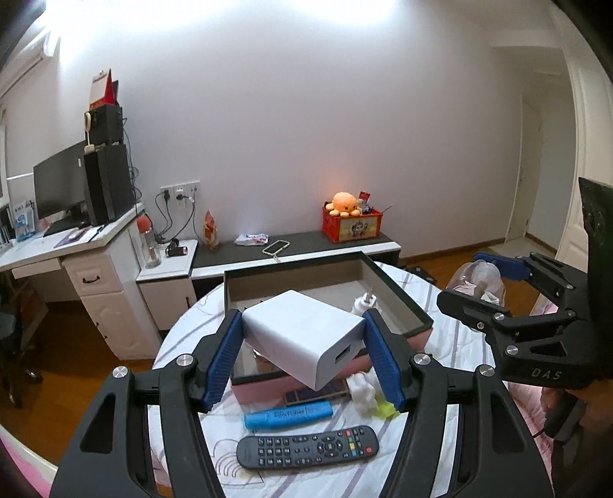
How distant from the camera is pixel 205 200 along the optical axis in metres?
1.24

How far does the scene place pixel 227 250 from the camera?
1.27 m

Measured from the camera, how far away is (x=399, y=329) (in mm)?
343

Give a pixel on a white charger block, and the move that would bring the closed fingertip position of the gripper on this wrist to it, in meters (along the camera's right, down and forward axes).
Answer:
[303, 337], offset (0.001, -0.001, -0.041)

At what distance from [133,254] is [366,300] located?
3.655 ft

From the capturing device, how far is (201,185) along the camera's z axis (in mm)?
1201

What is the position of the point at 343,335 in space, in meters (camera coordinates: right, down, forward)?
(0.017, 0.034, 0.091)

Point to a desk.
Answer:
(58,249)

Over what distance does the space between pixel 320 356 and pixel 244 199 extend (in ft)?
4.31

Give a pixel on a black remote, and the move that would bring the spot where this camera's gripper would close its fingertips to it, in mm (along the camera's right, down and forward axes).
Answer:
(307,446), offset (7, 165, 51)

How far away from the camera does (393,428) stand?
0.655 ft

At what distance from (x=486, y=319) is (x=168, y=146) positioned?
1395mm

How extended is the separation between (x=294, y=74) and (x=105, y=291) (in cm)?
145.2

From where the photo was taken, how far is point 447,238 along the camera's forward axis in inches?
75.66

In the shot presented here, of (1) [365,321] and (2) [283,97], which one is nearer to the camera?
(1) [365,321]

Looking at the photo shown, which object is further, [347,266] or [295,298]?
[347,266]

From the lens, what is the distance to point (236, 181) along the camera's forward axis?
1.25 meters

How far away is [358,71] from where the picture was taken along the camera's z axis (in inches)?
43.65

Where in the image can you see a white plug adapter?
[364, 305]

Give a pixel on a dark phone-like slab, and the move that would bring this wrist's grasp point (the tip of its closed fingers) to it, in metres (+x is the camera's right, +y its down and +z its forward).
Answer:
[316,395], offset (0.020, 0.134, 0.112)

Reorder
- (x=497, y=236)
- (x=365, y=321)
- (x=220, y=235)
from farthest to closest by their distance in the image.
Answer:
(x=497, y=236)
(x=220, y=235)
(x=365, y=321)

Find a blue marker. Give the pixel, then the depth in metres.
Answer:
(287,414), 0.218 metres

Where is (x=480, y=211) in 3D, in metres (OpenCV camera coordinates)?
(1.883, -0.421, 1.922)
